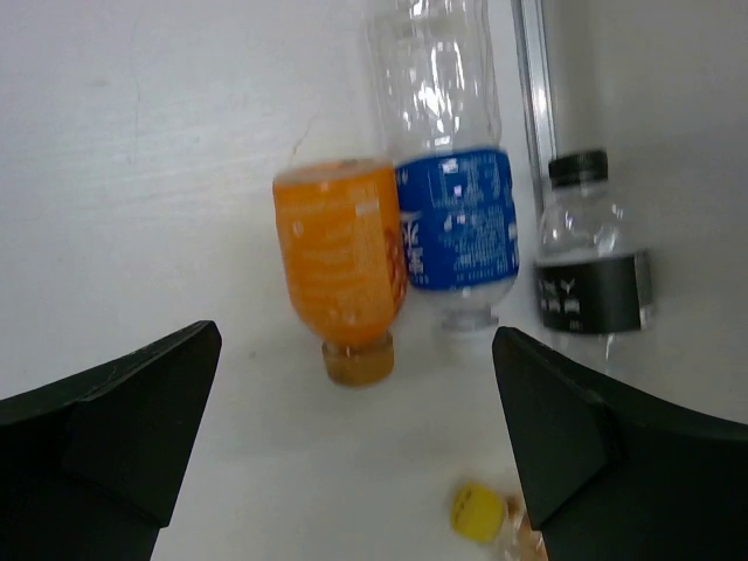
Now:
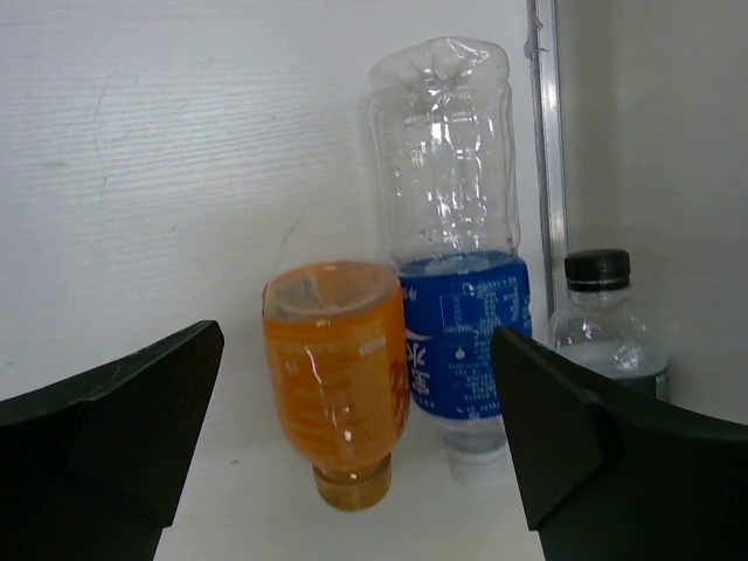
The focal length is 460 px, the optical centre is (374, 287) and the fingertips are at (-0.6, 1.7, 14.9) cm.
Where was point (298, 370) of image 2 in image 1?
[303, 230]
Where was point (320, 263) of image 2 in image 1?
[326, 162]
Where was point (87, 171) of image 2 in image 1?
[124, 88]
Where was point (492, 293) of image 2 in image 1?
[474, 170]
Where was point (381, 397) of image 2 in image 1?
[378, 261]
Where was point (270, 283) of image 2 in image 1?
[281, 173]
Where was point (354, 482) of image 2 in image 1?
[358, 354]
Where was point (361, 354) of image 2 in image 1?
[357, 213]
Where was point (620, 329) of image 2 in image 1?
[599, 217]
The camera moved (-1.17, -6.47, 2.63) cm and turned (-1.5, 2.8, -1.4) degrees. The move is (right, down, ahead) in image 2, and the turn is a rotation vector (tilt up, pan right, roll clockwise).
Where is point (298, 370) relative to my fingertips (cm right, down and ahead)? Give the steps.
Match in image 1: (303, 230)
Lens distortion: small
Corrected for the turn = (303, 230) rotated by (1.5, -2.8, 1.4) degrees = (281, 215)
Disparity in y = 215 − 370 = -155 px
Pixels from centre = 215 − 287 = -72 px
Depth = (focal length × move down − pixels from centre × move ahead) ÷ disparity = (460 × (-6.47) − (-72) × 2.63) ÷ (-155) = (-2976.2 − (-189.36)) ÷ (-155) = -2786.84 ÷ (-155) = 18.0 cm
Right of the camera = (x − centre x) × depth ÷ focal length = (298 − 374) × 18.0 ÷ 460 = -3.0 cm
Down from the camera = (y − centre y) × depth ÷ focal length = (370 − 287) × 18.0 ÷ 460 = 3.2 cm
From the fingertips = (right, down, depth) − fingertips = (-3.0, 3.2, 18.0) − (-0.6, 1.7, 14.9) = (-2.4, 1.5, 3.1) cm
Is that point where the fingertips would close? no
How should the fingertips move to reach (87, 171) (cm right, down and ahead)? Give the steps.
Match in image 1: (124, 88)
Lens distortion: small
Corrected for the turn = (124, 88) rotated by (1.5, -2.8, 1.4) degrees = (96, 61)
Disparity in y = 61 − 171 = -110 px
Pixels from centre = 61 − 287 = -226 px
Depth = (focal length × move down − pixels from centre × move ahead) ÷ disparity = (460 × (-6.47) − (-226) × 2.63) ÷ (-110) = (-2976.2 − (-594.38)) ÷ (-110) = -2381.82 ÷ (-110) = 21.7 cm
Right of the camera ≈ -13.8 cm
Down from the camera ≈ -5.6 cm
From the fingertips = (right, down, depth) − fingertips = (-13.8, -5.6, 21.7) − (-0.6, 1.7, 14.9) = (-13.2, -7.3, 6.8) cm
Is that point where the fingertips would close? no
